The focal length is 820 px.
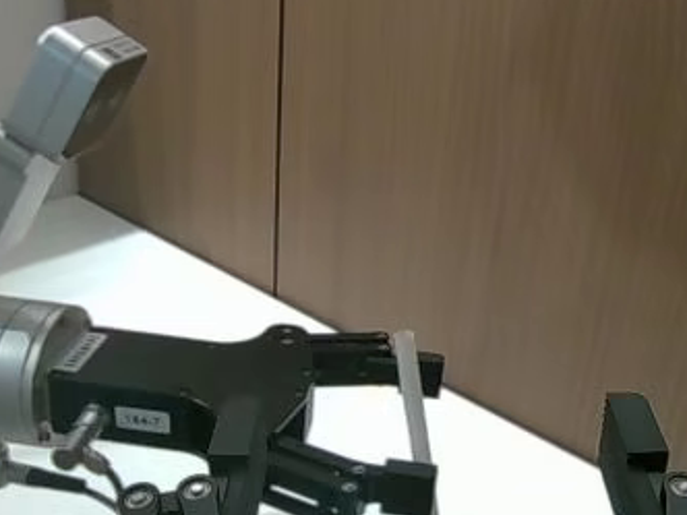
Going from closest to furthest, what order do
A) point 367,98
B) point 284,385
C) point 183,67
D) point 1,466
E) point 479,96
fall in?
point 284,385, point 1,466, point 479,96, point 367,98, point 183,67

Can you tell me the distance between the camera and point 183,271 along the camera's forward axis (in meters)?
0.851

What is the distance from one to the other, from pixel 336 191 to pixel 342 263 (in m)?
0.066

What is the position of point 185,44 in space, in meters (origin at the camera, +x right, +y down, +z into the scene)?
(-0.154, -0.209, 0.800)

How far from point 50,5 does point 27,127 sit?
2.396 ft

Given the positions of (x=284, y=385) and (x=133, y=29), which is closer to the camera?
(x=284, y=385)

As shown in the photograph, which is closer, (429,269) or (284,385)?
(284,385)

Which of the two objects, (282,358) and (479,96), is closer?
(282,358)

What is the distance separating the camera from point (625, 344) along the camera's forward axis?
0.546 metres

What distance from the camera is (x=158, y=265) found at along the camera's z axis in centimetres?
86.4

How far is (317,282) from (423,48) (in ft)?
0.829

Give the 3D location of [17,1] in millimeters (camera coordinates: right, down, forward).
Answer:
(-357, -282, 902)

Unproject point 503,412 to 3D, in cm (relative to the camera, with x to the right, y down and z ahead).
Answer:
(12.8, 12.3, 64.2)

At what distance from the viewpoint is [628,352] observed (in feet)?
1.792

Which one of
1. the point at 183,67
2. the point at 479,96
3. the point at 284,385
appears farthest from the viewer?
the point at 183,67

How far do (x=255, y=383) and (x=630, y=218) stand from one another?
310 mm

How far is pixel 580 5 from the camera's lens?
498 mm

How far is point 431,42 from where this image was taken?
58.5cm

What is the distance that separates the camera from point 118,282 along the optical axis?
32.59 inches

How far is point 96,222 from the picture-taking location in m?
0.957

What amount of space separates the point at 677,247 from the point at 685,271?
0.017 m

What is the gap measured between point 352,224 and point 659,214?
0.902 ft

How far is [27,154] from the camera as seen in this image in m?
0.282
